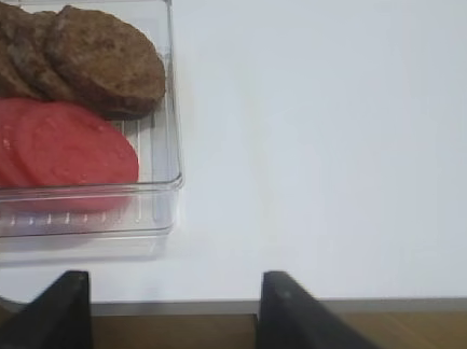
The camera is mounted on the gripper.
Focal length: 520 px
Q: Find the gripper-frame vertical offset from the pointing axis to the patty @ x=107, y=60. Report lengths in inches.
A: 1.0 up
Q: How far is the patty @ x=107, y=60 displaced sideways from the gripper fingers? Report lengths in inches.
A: 1.8 left
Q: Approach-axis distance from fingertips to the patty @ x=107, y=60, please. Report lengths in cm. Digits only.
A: 26.8
